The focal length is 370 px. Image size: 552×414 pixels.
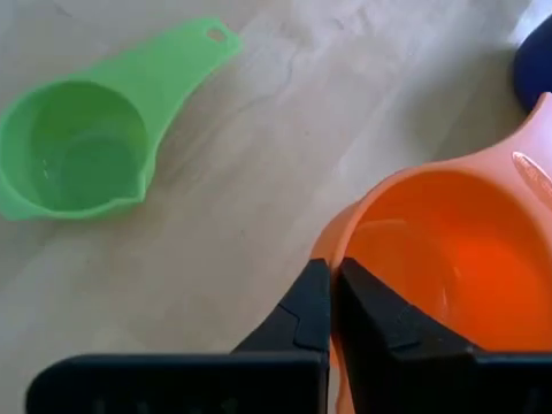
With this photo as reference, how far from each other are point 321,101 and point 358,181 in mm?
53

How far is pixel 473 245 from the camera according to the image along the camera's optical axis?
133 millimetres

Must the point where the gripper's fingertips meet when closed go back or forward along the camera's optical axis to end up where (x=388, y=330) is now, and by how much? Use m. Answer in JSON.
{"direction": "back", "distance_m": 0.047}

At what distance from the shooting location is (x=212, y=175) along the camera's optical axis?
8.02 inches

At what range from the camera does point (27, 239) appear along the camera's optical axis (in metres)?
0.185

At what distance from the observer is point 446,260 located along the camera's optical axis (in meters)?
0.139

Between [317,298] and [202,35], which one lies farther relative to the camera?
[202,35]

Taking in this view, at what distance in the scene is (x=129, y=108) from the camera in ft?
0.581

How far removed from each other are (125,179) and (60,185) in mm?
30

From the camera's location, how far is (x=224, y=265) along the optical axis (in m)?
0.194

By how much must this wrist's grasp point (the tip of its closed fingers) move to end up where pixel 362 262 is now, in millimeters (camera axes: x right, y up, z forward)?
(15, 0, 25)

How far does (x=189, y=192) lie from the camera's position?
20.0cm

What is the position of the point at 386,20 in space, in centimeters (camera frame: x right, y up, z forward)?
(7.3, 12.3, 24.2)

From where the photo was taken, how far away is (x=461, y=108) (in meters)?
0.235

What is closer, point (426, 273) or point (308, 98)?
point (426, 273)

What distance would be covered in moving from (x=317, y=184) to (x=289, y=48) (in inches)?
3.41

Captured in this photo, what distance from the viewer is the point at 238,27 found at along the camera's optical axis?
0.225 m

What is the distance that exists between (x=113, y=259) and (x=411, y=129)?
184mm

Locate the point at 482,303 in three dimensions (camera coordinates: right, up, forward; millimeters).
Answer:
(75, -35, 130)

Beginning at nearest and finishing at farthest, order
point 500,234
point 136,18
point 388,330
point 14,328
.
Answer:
point 388,330 < point 500,234 < point 14,328 < point 136,18

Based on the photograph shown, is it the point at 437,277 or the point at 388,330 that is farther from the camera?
the point at 437,277

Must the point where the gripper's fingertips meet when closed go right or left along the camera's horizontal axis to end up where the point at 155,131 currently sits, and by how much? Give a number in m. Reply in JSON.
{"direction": "left", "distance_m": 0.070}

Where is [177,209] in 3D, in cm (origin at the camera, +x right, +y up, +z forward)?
(-5.1, -0.2, 19.7)

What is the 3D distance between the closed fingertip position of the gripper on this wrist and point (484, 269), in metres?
0.064

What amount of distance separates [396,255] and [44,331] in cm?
16.3

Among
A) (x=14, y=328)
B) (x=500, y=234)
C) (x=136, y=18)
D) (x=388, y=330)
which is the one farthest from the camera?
(x=136, y=18)

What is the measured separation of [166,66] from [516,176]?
15.8 cm
